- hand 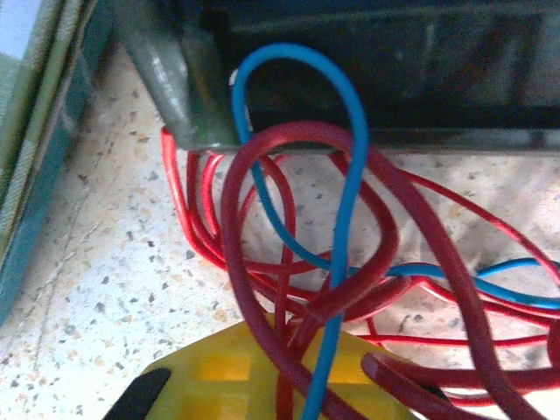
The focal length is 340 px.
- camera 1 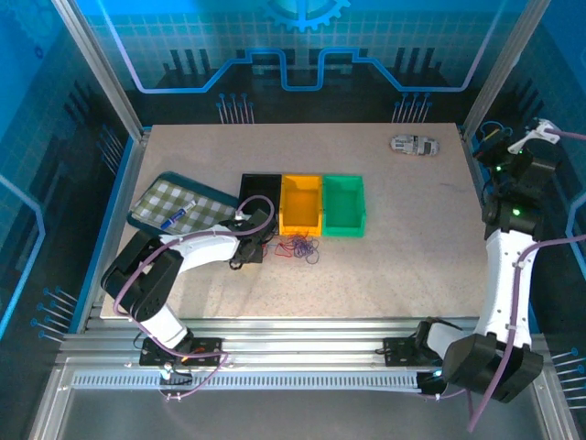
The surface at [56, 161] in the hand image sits 9 cm from the camera.
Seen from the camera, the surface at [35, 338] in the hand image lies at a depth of 11 cm.
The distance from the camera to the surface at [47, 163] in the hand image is 9 cm.
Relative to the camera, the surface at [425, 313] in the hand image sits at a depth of 9 cm.
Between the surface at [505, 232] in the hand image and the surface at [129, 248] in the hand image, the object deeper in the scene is the surface at [129, 248] in the hand image.
